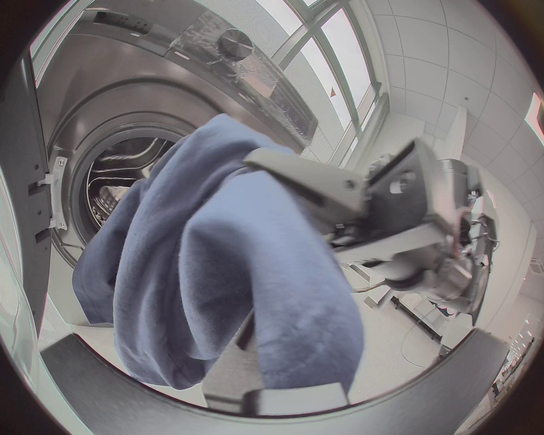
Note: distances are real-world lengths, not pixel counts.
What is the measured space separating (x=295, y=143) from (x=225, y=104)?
0.193 meters

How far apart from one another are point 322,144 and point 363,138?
82.9 cm

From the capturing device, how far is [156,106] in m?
0.149

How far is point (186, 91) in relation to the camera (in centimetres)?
16.1

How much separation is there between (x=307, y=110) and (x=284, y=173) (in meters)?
0.352

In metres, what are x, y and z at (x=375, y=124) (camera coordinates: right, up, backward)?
(1.611, 1.434, -1.752)

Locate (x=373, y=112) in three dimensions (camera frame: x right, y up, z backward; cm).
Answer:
(162.2, 167.4, -173.2)

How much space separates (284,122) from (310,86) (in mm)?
1333

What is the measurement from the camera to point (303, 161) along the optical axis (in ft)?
0.249

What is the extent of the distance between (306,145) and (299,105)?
4.10 inches

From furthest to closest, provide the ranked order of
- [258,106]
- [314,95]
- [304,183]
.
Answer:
1. [314,95]
2. [258,106]
3. [304,183]

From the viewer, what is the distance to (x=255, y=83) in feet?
0.668

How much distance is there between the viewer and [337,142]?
181.8 cm

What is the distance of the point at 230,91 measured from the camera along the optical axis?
19.3 cm

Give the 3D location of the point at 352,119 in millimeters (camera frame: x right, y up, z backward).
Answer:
(1139, 1386, -1689)

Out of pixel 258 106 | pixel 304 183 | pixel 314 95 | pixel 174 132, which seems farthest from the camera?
pixel 314 95

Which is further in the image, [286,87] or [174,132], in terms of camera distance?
[286,87]

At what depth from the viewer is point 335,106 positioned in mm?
1413

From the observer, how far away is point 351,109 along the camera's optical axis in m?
1.536

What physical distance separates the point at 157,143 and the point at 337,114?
194.4cm

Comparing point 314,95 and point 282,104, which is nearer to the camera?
point 282,104

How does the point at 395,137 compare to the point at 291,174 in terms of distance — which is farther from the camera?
the point at 395,137

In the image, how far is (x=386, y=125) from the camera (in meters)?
1.922
